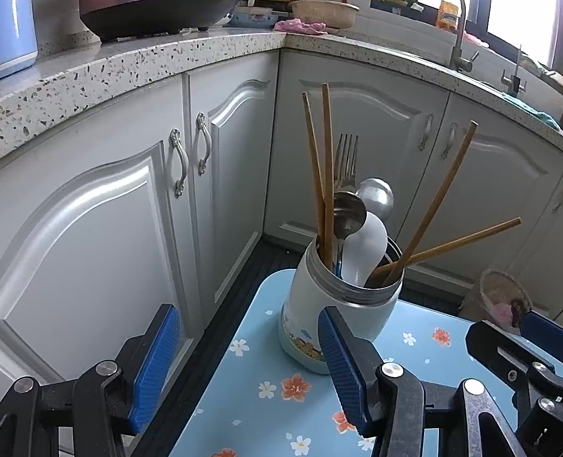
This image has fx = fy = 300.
I want to know how far the spot at pixel (412, 397) is from the camera.

6.5 cm

Quick one: the spot at pixel (233, 106) nearer the lens than the spot at pixel (276, 335)? Reply YES or NO.

NO

For my depth test, please say which of the spot at pixel (220, 273) and the spot at pixel (143, 41) is the farther object.

the spot at pixel (220, 273)

